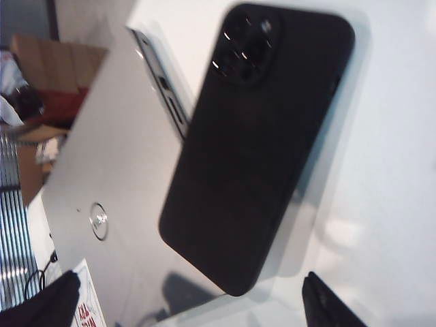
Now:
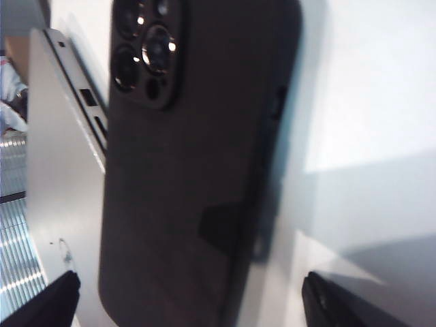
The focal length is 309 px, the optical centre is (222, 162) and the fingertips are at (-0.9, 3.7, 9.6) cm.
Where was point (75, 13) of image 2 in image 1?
[159, 20]
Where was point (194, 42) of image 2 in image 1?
[284, 48]
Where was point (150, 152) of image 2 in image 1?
[234, 116]
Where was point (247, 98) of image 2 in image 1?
[316, 81]
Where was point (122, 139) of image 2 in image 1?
[211, 107]
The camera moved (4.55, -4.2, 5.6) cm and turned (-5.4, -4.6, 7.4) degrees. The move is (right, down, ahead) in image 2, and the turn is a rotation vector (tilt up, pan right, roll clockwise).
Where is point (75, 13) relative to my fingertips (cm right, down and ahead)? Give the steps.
Match in image 1: (159, 20)
Lens distortion: small
With the camera's turn undone = (159, 20) rotated by (5.4, 4.6, -7.4) degrees = (162, -6)
Disparity in x = 162 - 75 = 87 px
Pixels from centre = 162 - 222 = -60 px
Depth = (focal length × move right - pixels from centre × move ahead) / disparity = (309 × 4.55 - (-60) × 5.6) / 87 = (1405.95 - (-336)) / 87 = 1741.95 / 87 = 20.0 cm
Right of the camera ≈ -9.4 cm
Down from the camera ≈ -9.6 cm
From the fingertips = (right, down, depth) - fingertips = (-9.4, -9.6, 20.0) - (-0.9, 3.7, 9.6) = (-8.5, -13.3, 10.4) cm
Between the fingers? no
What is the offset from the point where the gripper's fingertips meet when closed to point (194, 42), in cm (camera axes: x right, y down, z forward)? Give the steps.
Match in image 1: (284, 48)
Lens distortion: small
With the camera's turn undone = (284, 48) rotated by (5.4, 4.6, -7.4) degrees = (295, 2)
Disparity in x = 295 - 194 = 101 px
Pixels from centre = 295 - 222 = 73 px
Depth = (focal length × move right - pixels from centre × move ahead) / disparity = (309 × 4.55 - 73 × 5.6) / 101 = (1405.95 - 408.8) / 101 = 997.15 / 101 = 9.9 cm
Right of the camera = (x - centre x) × depth / focal length = (194 - 222) × 9.9 / 309 = -0.9 cm
Down from the camera = (y - centre y) × depth / focal length = (42 - 162) × 9.9 / 309 = -3.8 cm
From the fingertips = (right, down, depth) - fingertips = (-0.9, -3.8, 9.9) - (-0.9, 3.7, 9.6) = (0.0, -7.5, 0.3) cm
Between the fingers? no
